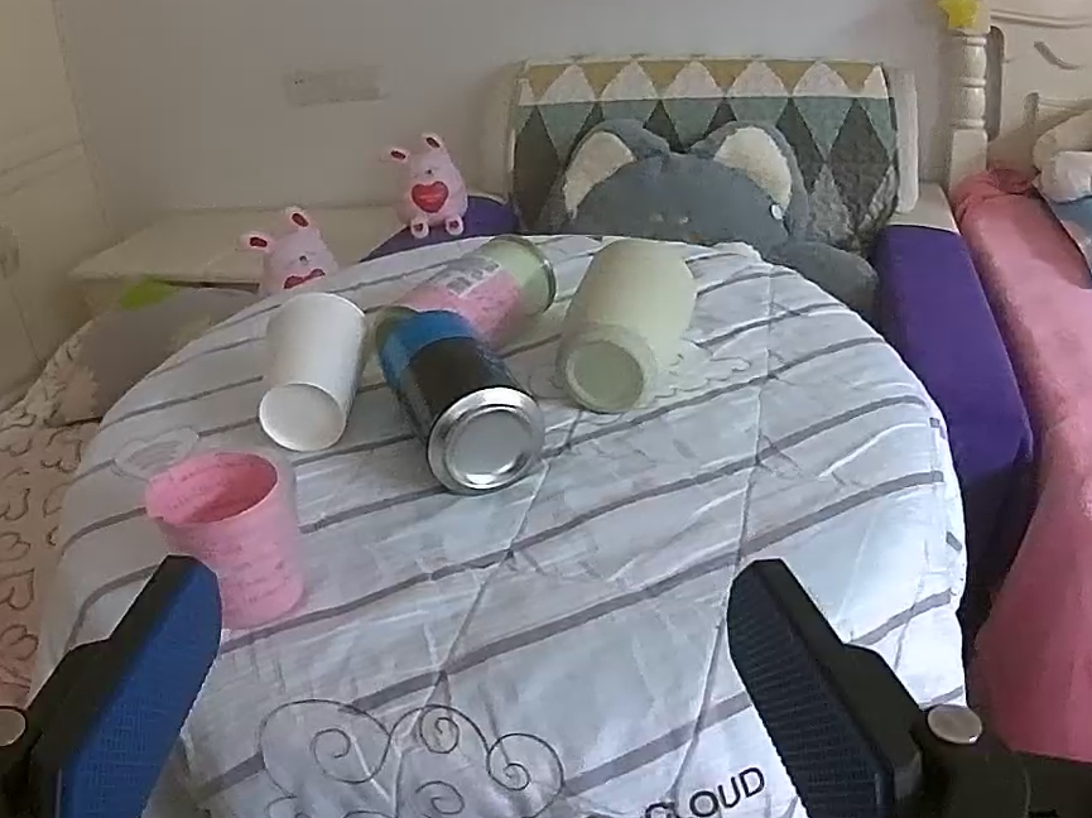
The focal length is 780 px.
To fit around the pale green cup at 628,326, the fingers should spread 76 mm.
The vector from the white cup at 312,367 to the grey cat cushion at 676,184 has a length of 819 mm.
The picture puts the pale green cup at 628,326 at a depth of 441 mm.
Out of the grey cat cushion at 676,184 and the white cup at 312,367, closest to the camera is the white cup.
